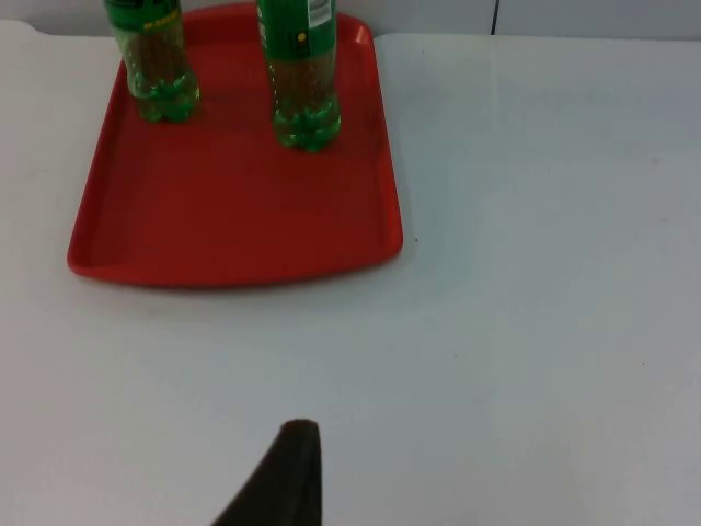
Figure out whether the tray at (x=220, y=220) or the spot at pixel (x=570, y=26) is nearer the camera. tray at (x=220, y=220)
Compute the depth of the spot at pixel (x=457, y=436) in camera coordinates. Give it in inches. 16.6
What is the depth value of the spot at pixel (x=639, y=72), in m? 0.679
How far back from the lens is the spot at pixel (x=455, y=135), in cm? 62.1
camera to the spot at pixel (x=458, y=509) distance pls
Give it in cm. 39.3
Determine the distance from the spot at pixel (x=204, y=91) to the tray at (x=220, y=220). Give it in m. 0.188
